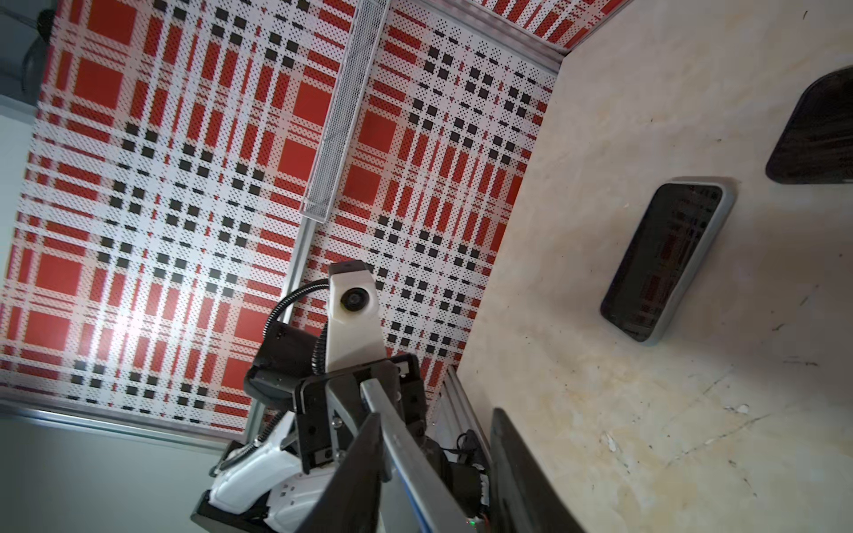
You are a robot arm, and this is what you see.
how wide the phone at <688, 209> is? roughly 68 mm
distance camera the phone at <688, 209> roughly 276 mm
